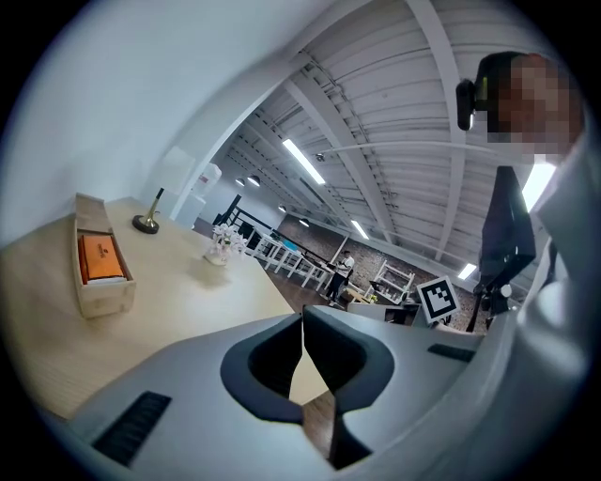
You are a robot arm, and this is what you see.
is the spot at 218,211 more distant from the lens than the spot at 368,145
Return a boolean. True
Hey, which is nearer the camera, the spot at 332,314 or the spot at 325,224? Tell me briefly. The spot at 332,314 sits closer.
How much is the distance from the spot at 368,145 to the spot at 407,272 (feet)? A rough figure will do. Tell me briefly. Roughly 14ft.
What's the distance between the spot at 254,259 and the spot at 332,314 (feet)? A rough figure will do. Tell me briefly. Close to 4ft.
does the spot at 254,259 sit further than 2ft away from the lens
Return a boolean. True
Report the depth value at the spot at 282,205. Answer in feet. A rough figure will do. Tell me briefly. Maybe 16ft.
